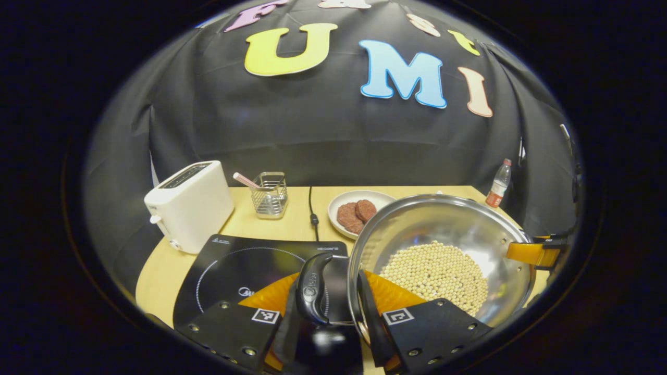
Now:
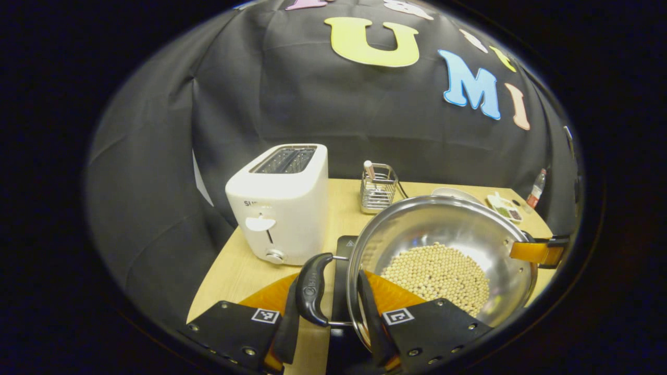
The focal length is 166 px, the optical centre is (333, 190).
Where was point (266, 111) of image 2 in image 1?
[199, 131]
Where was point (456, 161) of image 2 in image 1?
[386, 160]
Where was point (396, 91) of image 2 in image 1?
[303, 96]
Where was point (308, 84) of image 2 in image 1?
[226, 104]
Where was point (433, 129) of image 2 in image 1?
[350, 128]
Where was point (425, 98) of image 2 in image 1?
[340, 97]
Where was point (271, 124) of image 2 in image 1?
[203, 143]
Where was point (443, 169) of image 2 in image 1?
[370, 170]
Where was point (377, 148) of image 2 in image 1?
[289, 155]
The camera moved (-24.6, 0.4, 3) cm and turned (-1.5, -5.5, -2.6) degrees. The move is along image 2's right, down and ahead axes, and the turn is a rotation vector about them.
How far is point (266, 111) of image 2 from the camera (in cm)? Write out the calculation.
Same point in image 1: (199, 131)
Lens distortion: too large to triangulate
Depth ≈ 46.1 cm
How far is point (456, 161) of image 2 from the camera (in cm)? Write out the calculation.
Same point in image 1: (386, 160)
Lens distortion: too large to triangulate
Depth ≈ 54.3 cm
